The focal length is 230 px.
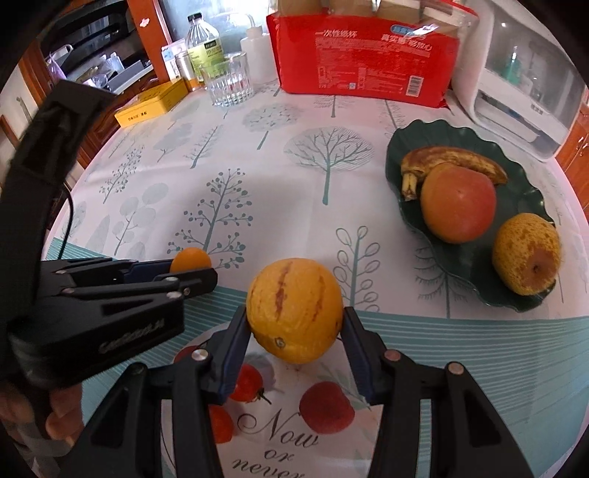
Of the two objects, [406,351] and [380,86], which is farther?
[380,86]

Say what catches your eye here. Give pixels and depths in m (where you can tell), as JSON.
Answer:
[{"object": "tree-print tablecloth", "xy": [258, 166], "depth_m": 0.223}, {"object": "spotted pear", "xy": [526, 254]}, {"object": "red package", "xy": [364, 55]}, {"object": "dark green leaf-shaped plate", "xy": [407, 147], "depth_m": 0.187}, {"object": "red apple", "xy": [458, 202], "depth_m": 0.123}, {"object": "yellow box", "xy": [151, 103], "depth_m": 0.319}]

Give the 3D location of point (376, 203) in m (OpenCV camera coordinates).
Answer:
(0.071, -0.044, 0.187)

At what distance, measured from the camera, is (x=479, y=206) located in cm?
11.8

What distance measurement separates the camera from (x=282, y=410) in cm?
12.4

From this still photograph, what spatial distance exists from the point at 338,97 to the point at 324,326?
0.337 metres

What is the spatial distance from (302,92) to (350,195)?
0.745 feet

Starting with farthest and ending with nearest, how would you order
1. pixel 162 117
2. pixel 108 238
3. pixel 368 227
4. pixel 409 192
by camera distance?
pixel 162 117
pixel 108 238
pixel 368 227
pixel 409 192

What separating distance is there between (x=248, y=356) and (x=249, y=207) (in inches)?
4.97

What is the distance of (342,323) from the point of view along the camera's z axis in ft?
0.350

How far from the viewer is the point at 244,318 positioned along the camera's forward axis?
0.105 meters

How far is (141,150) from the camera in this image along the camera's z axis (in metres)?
0.285

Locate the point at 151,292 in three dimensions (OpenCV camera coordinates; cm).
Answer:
(-7.1, 2.0, 9.4)

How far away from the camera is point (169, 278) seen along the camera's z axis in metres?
0.115

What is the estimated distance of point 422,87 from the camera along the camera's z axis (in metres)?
0.234

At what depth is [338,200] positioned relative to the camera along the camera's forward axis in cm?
19.2

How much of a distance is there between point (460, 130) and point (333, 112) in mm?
177

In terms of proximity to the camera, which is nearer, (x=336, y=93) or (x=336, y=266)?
(x=336, y=266)
